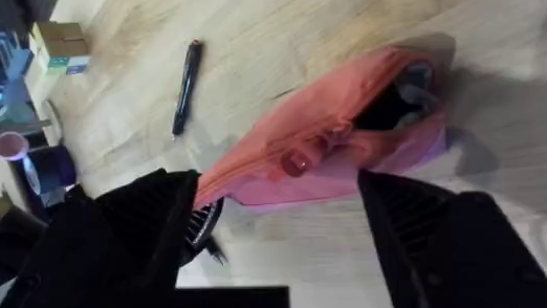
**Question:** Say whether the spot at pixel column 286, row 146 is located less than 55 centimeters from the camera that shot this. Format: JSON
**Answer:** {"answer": true}

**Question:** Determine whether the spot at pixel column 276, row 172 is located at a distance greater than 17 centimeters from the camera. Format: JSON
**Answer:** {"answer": true}

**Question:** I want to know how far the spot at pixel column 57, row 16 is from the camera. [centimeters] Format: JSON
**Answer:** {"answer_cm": 66.4}

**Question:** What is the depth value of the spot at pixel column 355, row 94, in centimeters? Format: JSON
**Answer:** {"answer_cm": 20.4}

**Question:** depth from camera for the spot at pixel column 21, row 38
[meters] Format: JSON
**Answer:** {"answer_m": 3.462}

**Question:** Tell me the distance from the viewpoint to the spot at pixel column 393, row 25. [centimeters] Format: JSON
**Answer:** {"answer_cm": 25.3}

